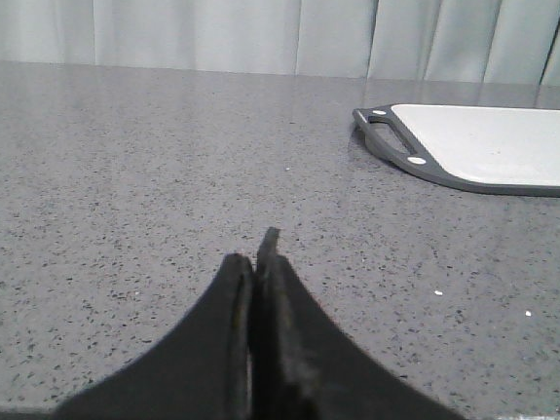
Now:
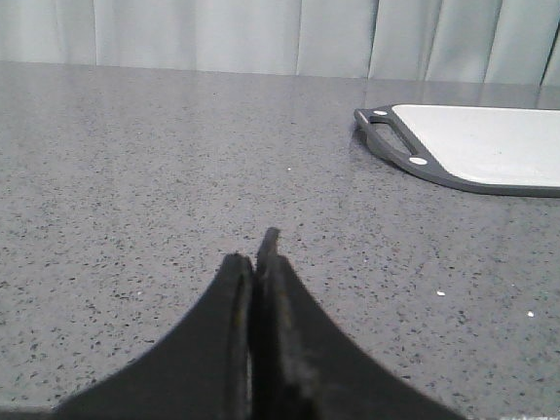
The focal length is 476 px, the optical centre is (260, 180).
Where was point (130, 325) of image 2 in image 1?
[128, 326]
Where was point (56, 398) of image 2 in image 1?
[53, 398]
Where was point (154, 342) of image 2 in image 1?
[151, 342]
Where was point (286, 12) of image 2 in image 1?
[285, 11]
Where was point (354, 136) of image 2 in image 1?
[353, 136]
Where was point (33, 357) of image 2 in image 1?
[30, 357]
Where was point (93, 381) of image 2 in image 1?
[90, 381]
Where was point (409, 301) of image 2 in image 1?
[407, 300]
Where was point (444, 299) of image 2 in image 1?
[442, 299]
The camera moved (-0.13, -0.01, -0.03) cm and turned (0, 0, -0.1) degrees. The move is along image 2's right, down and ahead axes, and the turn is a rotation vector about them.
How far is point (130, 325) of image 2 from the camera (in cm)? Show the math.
In image 1: (128, 326)
Lens distortion: small
Corrected for the turn = (128, 326) rotated by (0, 0, 0.1) degrees = (128, 326)
Shift in x = 128 - 130 = -2 px, too small to triangulate
Depth ≈ 22.5 cm
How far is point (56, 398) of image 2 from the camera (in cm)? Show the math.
In image 1: (53, 398)
Lens distortion: small
Corrected for the turn = (53, 398) rotated by (0, 0, 0.1) degrees = (53, 398)
Shift in x = 53 - 56 = -3 px, too small to triangulate
Depth ≈ 18.7 cm
